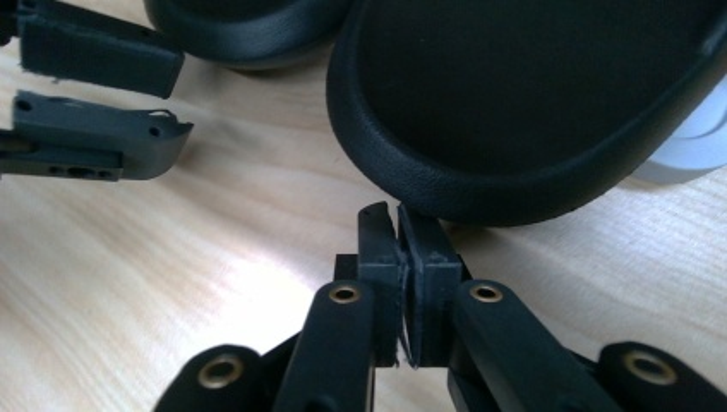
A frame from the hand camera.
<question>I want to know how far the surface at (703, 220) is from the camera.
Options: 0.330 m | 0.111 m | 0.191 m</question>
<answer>0.111 m</answer>
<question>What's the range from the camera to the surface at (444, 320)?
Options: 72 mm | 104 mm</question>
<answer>72 mm</answer>
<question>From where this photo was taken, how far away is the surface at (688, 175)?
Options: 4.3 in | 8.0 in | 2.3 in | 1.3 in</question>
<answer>4.3 in</answer>
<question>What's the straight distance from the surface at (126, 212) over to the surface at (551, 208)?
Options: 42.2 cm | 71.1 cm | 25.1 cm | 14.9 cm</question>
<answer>14.9 cm</answer>
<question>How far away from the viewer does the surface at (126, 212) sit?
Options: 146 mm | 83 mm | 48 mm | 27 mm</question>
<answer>146 mm</answer>
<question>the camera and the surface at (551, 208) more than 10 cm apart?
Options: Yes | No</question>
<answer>No</answer>
